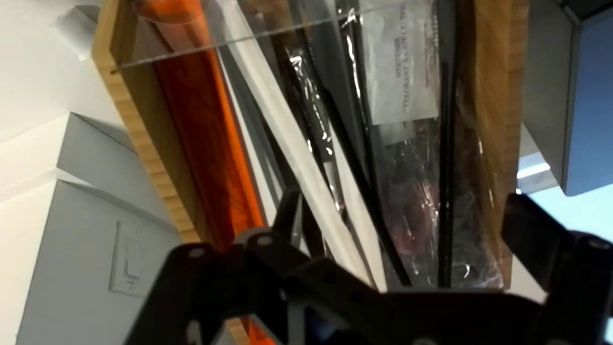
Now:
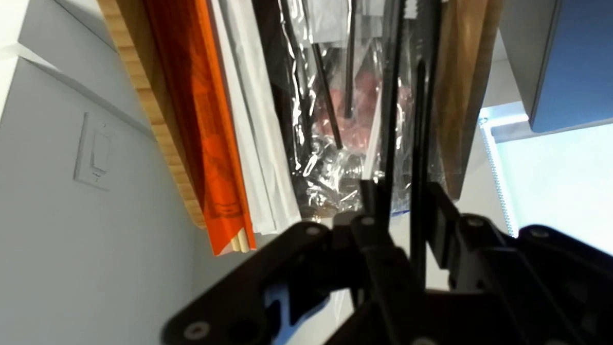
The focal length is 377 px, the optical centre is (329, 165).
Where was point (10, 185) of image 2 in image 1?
[50, 308]
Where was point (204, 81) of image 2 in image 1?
[242, 209]
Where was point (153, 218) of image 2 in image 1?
hidden
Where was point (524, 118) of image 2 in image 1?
[548, 167]
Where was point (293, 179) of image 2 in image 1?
hidden
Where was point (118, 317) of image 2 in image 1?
out of view
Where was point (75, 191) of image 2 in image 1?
[111, 303]
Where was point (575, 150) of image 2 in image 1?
[608, 192]
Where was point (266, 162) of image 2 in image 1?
hidden
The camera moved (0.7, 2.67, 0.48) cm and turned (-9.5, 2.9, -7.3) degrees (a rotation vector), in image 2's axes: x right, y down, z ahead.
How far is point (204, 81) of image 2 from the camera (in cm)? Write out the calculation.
Match in image 1: (242, 209)
Lens distortion: small
With the camera's turn undone = (242, 209) rotated by (9.5, -2.9, 7.3) degrees = (221, 134)
Parallax in y = 134 − 81 = 53 px
Pixels from centre = 134 − 165 = -31 px
Depth = (focal length × move down − pixels from centre × move ahead) ÷ parallax = (377 × 2.67 − (-31) × 0.48) ÷ 53 = (1006.59 − (-14.88)) ÷ 53 = 1021.47 ÷ 53 = 19.3 cm
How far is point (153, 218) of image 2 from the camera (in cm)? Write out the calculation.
Match in image 1: hidden, so can't triangulate
Depth ≈ 70.9 cm
